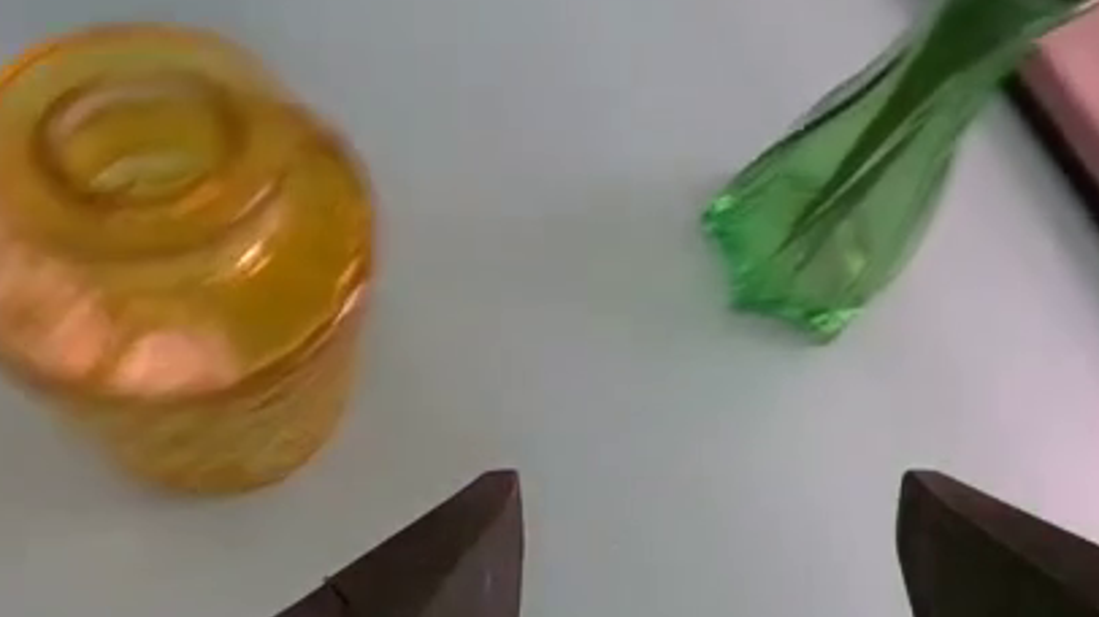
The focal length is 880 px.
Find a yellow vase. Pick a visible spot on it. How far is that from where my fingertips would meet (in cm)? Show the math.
Where the fingertips would meet: at (732, 504), depth ≈ 10.9 cm
Yellow vase: at (152, 220), depth ≈ 13.2 cm
Forward = object depth − fingertip depth = 13.2 − 10.9 = 2.3 cm
Right of the fingertips ≈ -8.6 cm
Down from the fingertips ≈ -3.9 cm
Distance = √(forward² + right² + down²) = √(2.3² + (-8.6)² + (-3.9)²) = 9.7 cm
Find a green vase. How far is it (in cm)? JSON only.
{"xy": [813, 223], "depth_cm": 24.0}
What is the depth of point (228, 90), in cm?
14.3
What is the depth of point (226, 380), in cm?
14.9
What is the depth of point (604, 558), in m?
0.231
